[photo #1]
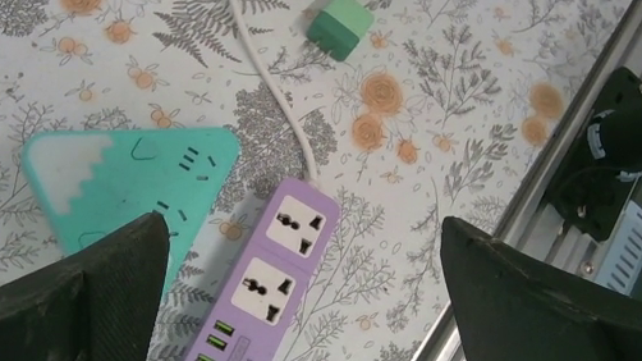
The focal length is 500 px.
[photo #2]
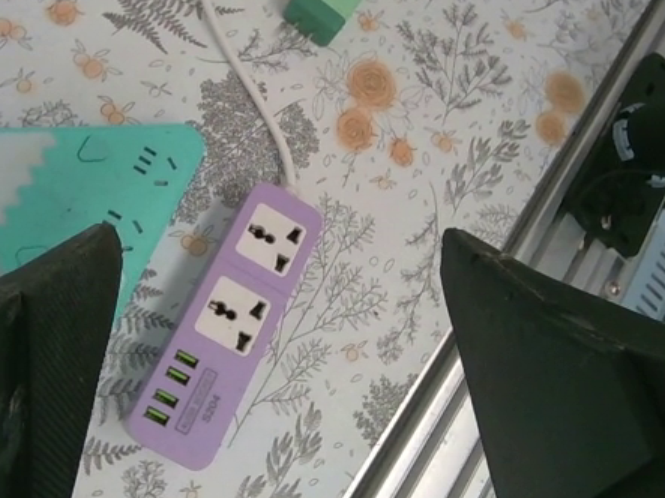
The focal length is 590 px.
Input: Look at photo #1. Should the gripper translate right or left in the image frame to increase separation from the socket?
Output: Right
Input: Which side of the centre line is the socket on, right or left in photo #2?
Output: Left
